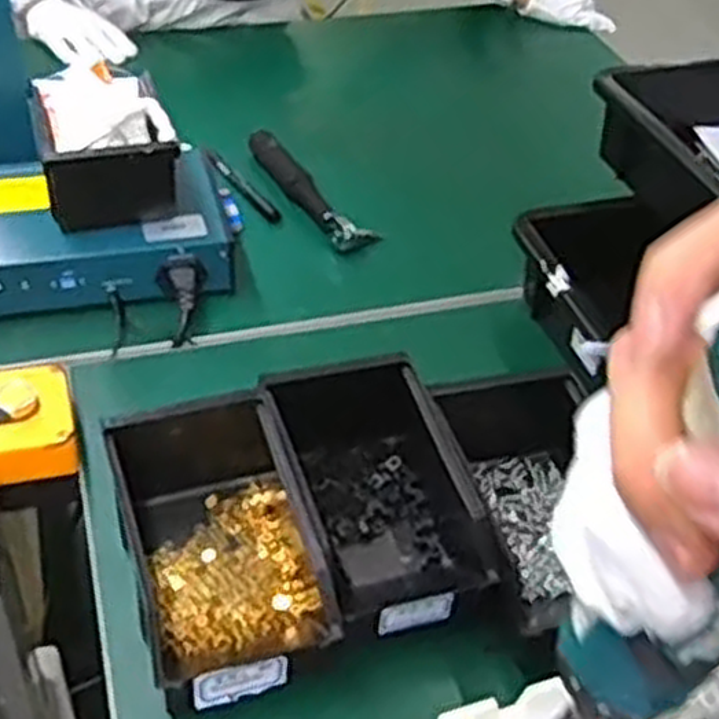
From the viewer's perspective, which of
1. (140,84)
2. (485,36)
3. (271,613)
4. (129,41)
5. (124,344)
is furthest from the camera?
(485,36)

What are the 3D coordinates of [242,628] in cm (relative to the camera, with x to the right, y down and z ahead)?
(-6.9, 15.7, 60.0)

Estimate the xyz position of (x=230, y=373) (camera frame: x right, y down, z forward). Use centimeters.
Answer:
(-9.9, 1.0, 77.2)

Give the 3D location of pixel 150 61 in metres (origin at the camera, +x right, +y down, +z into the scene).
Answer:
(-0.248, -0.354, 1.175)

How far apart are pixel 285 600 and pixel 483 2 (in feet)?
3.093

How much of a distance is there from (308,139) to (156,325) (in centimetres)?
35.2

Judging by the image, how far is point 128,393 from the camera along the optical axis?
74.8 cm

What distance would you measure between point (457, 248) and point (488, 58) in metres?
0.535

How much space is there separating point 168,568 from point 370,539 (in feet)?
0.424

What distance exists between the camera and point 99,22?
1.157 metres

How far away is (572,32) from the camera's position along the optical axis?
1.280 meters

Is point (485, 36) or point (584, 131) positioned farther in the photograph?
point (485, 36)

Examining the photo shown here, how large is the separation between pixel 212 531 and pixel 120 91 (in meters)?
0.404

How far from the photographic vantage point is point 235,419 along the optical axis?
0.691 m

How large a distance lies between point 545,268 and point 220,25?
64.6 centimetres

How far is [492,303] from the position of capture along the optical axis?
2.806ft

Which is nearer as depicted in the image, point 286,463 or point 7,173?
point 286,463

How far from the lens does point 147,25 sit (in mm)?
1187

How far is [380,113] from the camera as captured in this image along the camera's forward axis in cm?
105.6

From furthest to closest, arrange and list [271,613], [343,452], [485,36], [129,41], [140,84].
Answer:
1. [485,36]
2. [129,41]
3. [140,84]
4. [343,452]
5. [271,613]

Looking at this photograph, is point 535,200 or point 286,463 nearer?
point 286,463

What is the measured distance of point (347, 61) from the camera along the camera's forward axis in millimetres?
1324

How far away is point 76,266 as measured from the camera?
0.785m
